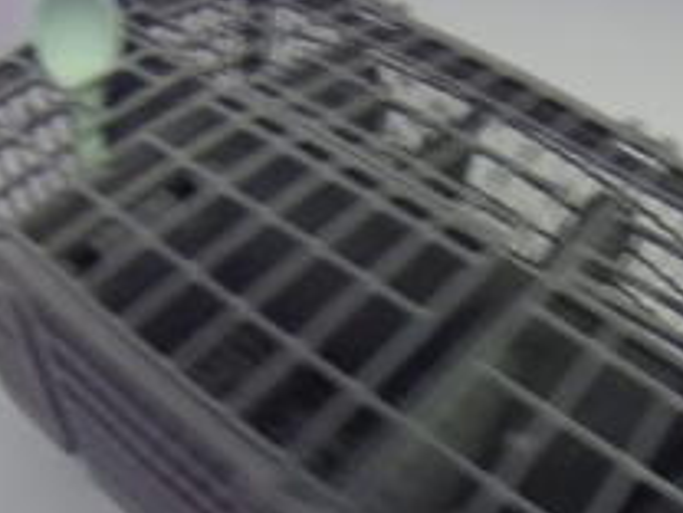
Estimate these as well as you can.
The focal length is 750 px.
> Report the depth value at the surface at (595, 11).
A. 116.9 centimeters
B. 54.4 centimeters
B
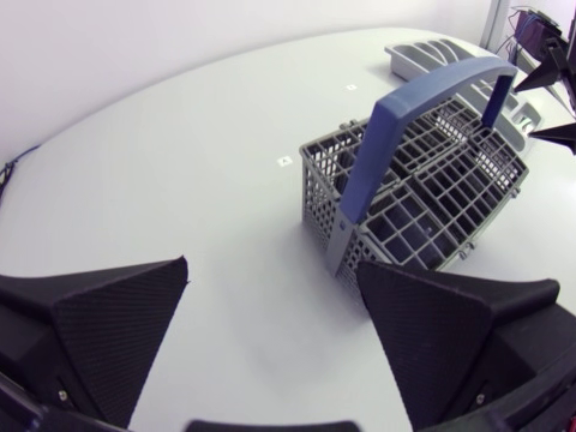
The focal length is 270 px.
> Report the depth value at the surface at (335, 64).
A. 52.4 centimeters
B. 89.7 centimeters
A
